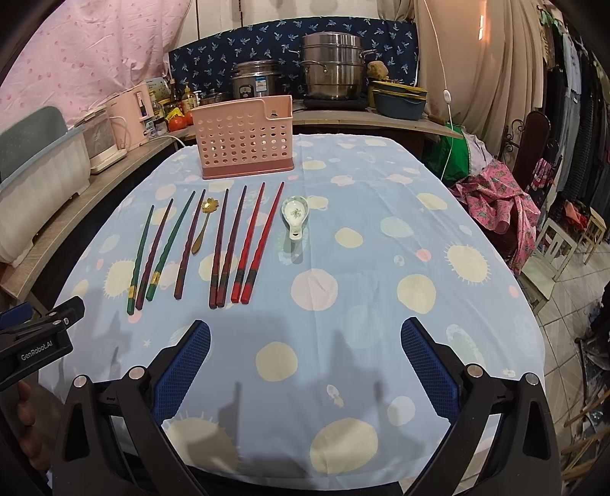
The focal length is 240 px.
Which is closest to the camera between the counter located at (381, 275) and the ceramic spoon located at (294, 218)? The counter
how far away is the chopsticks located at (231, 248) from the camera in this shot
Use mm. About 271 millimeters
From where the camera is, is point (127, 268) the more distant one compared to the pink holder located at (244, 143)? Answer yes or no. No
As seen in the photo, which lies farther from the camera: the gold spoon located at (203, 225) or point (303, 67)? Point (303, 67)
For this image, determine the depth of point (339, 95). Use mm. About 818 millimeters
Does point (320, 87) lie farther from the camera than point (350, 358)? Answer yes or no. Yes
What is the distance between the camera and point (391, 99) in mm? About 714 millimeters
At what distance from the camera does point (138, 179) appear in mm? About 518 millimeters
